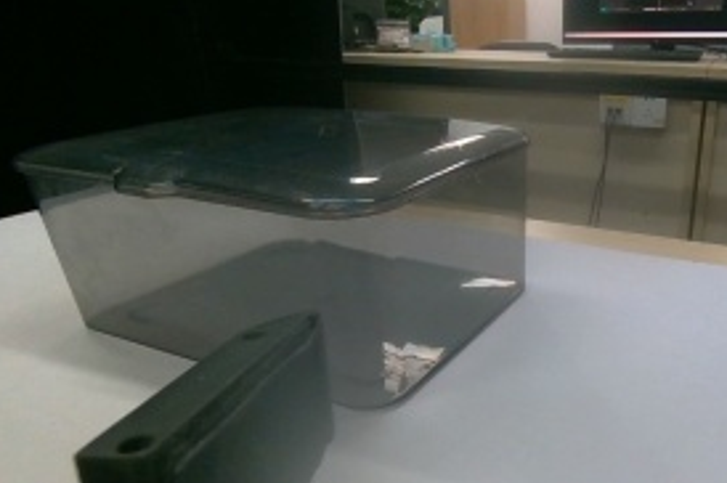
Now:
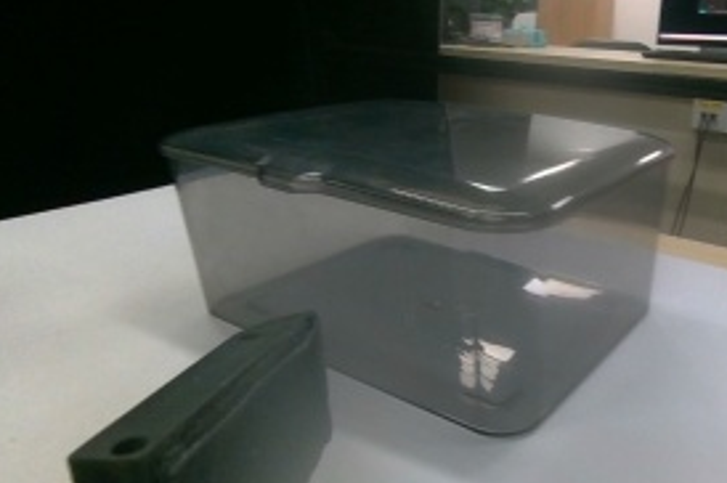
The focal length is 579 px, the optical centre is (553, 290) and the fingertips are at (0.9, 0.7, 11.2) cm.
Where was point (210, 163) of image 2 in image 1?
[67, 176]
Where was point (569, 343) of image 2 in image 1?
[441, 321]
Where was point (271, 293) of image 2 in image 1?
[155, 303]
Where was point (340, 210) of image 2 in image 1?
[199, 212]
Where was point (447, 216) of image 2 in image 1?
[292, 207]
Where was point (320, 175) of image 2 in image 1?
[174, 178]
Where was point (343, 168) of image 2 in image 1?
[198, 171]
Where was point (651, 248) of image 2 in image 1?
[520, 231]
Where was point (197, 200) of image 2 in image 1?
[60, 215]
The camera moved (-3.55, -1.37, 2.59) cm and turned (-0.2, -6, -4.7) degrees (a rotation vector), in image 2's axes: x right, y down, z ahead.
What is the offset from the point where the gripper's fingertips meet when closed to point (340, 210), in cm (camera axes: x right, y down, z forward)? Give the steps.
Same point in image 1: (199, 212)
Lens distortion: small
Corrected for the turn = (199, 212) rotated by (0.2, 6, 4.7) degrees = (284, 189)
Shift in x = 284 − 340 = -56 px
Pixels from centre = 284 − 553 = -269 px
Depth = (focal length × move right − pixels from centre × move ahead) / shift = (579 × (-3.55) − (-269) × 2.59) / (-56) = (-2055.45 − (-696.71)) / (-56) = -1358.74 / (-56) = 24.3 cm
Right of the camera = (x − centre x) × depth / focal length = (340 − 553) × 24.3 / 579 = -8.9 cm
Down from the camera = (y − centre y) × depth / focal length = (210 − 290) × 24.3 / 579 = -3.4 cm
Offset = (right, down, depth) − fingertips = (-8.9, -3.4, 24.3) − (0.9, 0.7, 11.2) = (-9.8, -4.1, 13.1) cm
Would the fingertips close on that exact spot? no
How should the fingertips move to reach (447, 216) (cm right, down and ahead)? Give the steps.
Same point in image 1: (292, 207)
Lens distortion: small
Corrected for the turn = (292, 207) rotated by (0.2, 6, 4.7) degrees = (369, 190)
Shift in x = 369 − 447 = -78 px
Pixels from centre = 369 − 553 = -184 px
Depth = (focal length × move right − pixels from centre × move ahead) / shift = (579 × (-3.55) − (-184) × 2.59) / (-78) = (-2055.45 − (-476.56)) / (-78) = -1578.89 / (-78) = 20.2 cm
Right of the camera = (x − centre x) × depth / focal length = (447 − 553) × 20.2 / 579 = -3.7 cm
Down from the camera = (y − centre y) × depth / focal length = (216 − 290) × 20.2 / 579 = -2.6 cm
Offset = (right, down, depth) − fingertips = (-3.7, -2.6, 20.2) − (0.9, 0.7, 11.2) = (-4.6, -3.3, 9.0) cm
Would the fingertips close on that exact spot? no
